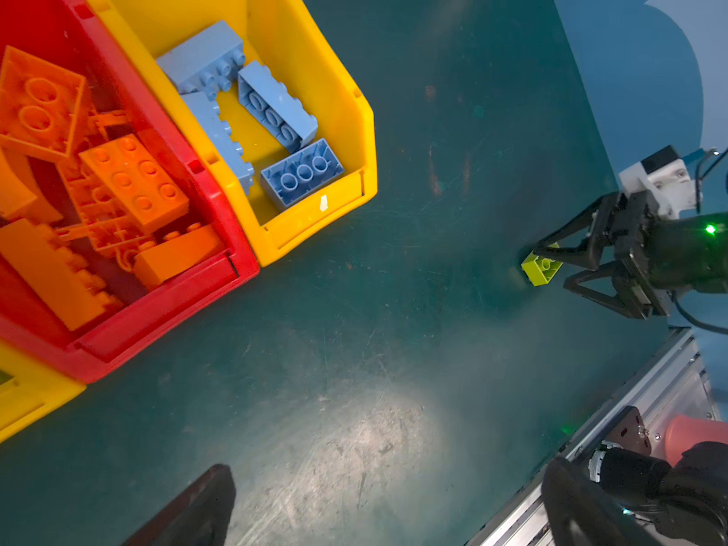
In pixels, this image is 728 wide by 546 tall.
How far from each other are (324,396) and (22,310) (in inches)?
7.37

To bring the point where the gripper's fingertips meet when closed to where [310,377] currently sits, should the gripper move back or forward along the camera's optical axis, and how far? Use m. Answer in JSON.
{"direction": "forward", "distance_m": 0.169}

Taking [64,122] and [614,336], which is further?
[614,336]

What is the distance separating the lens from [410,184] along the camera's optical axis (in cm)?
32.5

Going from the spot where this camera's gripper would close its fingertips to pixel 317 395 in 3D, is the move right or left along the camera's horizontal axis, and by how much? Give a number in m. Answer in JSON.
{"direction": "left", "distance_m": 0.045}

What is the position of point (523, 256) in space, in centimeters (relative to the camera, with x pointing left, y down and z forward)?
(-19.9, -1.8, 36.7)

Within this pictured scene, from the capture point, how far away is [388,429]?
27.4cm

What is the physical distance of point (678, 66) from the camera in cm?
38.0

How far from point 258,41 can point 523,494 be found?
0.480 metres

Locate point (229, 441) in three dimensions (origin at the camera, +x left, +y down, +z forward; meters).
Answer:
(0.101, 0.119, 0.232)

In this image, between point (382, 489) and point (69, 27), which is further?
point (382, 489)

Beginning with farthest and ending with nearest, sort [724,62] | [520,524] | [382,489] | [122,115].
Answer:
[724,62] > [520,524] > [382,489] > [122,115]

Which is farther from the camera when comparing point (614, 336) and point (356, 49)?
point (614, 336)

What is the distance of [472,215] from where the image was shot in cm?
34.8

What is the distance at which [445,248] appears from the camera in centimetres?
32.7

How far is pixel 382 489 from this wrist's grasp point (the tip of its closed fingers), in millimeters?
214

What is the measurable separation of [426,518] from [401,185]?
30.6 centimetres

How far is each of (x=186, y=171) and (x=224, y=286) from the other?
0.070m

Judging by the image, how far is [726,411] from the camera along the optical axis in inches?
17.85

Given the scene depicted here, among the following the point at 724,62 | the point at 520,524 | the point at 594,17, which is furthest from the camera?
the point at 594,17

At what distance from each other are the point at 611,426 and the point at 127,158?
0.558 m

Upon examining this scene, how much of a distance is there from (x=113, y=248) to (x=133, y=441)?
0.400 ft

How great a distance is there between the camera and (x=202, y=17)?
0.780 ft

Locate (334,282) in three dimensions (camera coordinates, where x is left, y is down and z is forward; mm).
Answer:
(26, 9, 280)

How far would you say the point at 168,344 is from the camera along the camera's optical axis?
0.231 m

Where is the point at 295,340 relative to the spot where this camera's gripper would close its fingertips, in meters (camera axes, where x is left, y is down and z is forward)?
(0.063, -0.003, 0.170)

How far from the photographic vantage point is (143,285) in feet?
0.728
